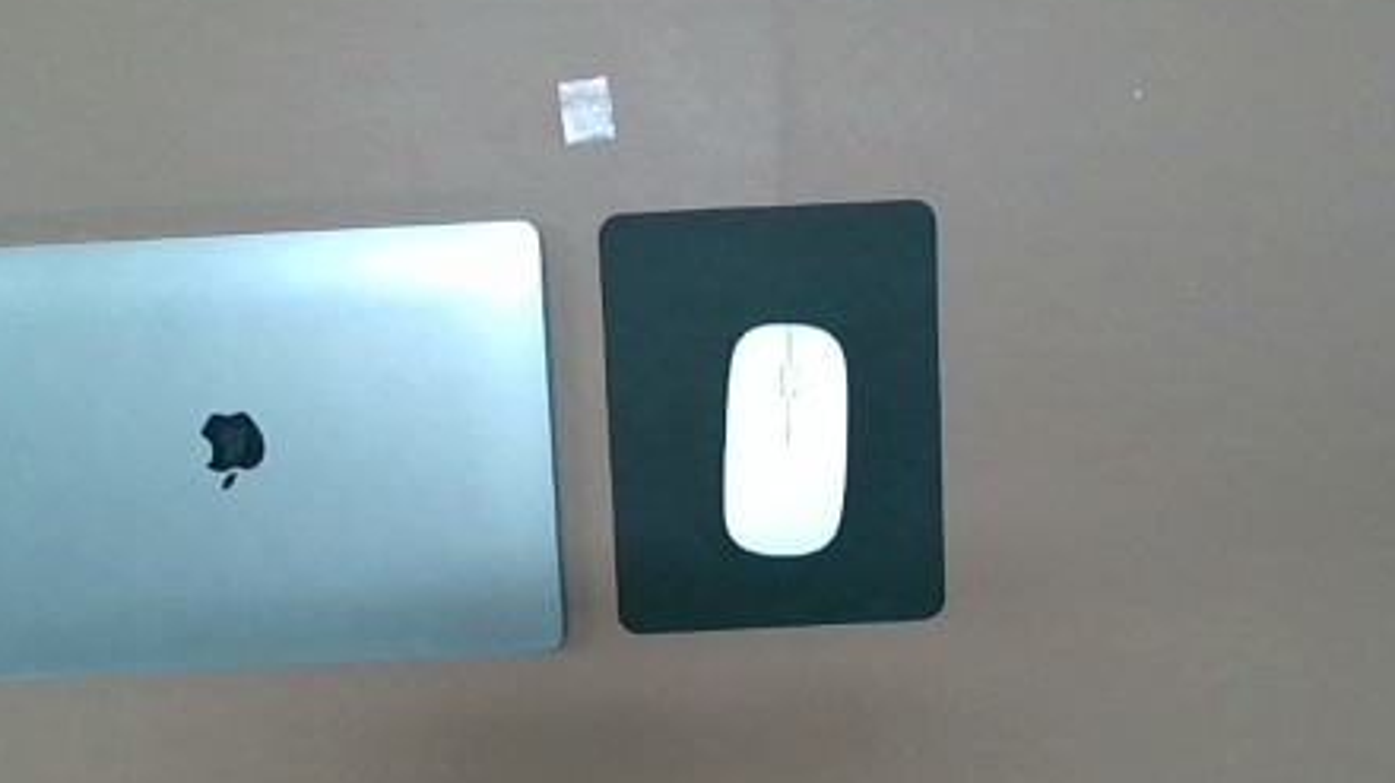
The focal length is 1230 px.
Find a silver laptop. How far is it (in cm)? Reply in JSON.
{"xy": [233, 448], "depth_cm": 59.7}
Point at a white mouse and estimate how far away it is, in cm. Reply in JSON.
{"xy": [787, 369], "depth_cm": 60.1}
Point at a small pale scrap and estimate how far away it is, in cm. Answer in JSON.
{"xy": [584, 99], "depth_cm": 58.8}
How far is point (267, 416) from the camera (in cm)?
59.5
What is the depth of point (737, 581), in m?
0.61
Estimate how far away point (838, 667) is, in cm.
61.7
